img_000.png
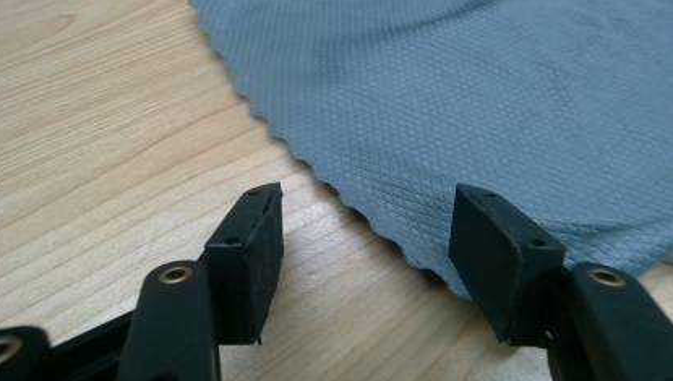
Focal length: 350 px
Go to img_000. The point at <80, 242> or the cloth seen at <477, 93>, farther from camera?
the cloth seen at <477, 93>
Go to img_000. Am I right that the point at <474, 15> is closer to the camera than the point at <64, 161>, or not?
nope
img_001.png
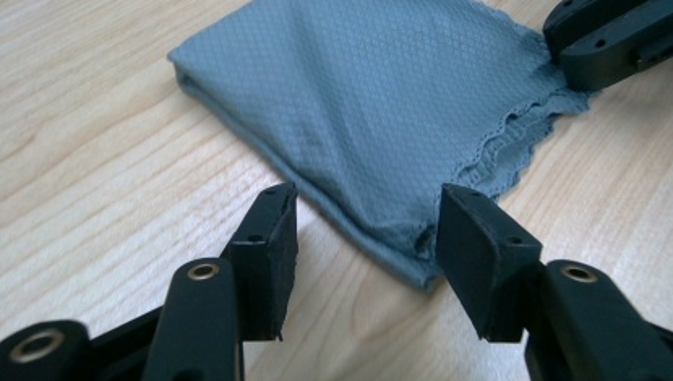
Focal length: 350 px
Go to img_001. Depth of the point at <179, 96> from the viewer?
5.4 inches
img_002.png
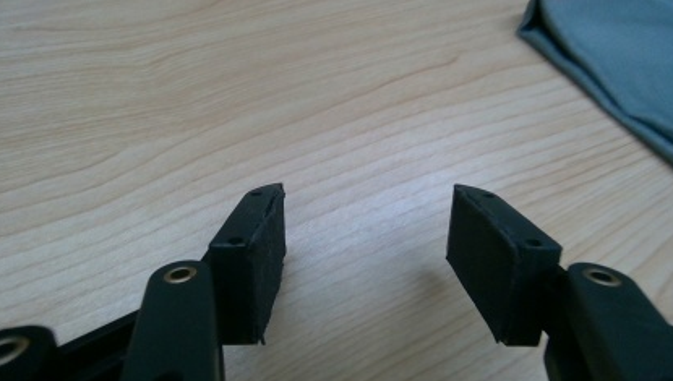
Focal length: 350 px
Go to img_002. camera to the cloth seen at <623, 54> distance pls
7.3 inches
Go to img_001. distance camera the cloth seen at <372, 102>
4.4 inches
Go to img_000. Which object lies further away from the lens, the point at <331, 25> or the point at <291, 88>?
the point at <331, 25>
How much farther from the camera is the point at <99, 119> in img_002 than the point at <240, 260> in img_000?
2.9 inches
